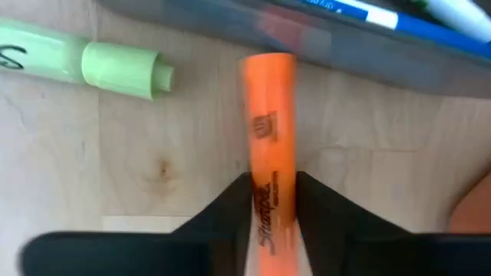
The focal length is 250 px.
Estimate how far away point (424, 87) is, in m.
0.11
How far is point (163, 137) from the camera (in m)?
0.10
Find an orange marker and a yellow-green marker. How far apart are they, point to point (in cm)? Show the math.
Orange marker: at (268, 68), depth ≈ 8.5 cm
Yellow-green marker: at (126, 70), depth ≈ 8.3 cm
Gap in the image plane ≈ 4.8 cm
Depth gap = 8.5 - 8.3 = 0.2 cm
Distance = √(gap in the image plane² + depth gap²) = √(4.8² + 0.2²) = 4.8 cm
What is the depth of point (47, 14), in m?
0.09
